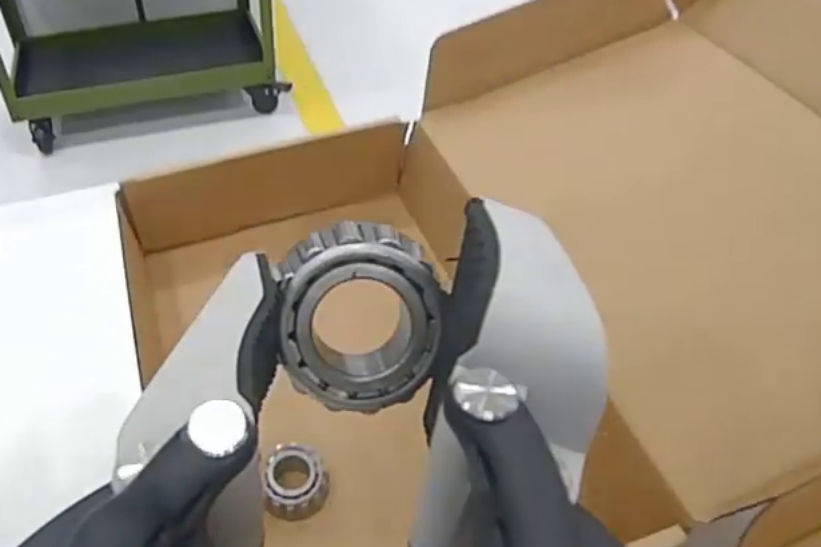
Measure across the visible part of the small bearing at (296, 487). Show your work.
Physical size ≈ 3.7 cm
Edges: (296, 444), (296, 519)
Size in pixels = 519 − 444 = 75 px
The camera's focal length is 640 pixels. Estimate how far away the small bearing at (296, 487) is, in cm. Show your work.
Distance = focal length × physical size ÷ size in pixels = 640 × 3.7 ÷ 75 = 31.6 cm
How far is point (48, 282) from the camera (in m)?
0.46
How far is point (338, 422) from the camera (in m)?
0.36
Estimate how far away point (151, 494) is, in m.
0.08
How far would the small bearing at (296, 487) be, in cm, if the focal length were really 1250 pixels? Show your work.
Distance = focal length × physical size ÷ size in pixels = 1250 × 3.7 ÷ 75 = 61.7 cm
